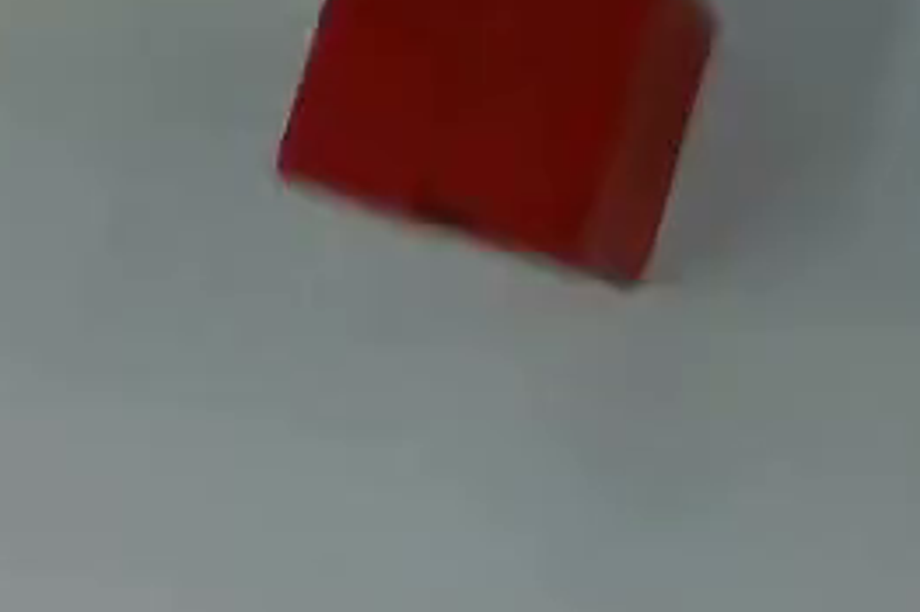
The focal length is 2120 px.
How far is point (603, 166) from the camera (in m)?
0.314
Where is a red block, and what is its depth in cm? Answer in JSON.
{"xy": [498, 89], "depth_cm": 32.0}
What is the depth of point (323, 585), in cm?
36.9
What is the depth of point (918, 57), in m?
0.354
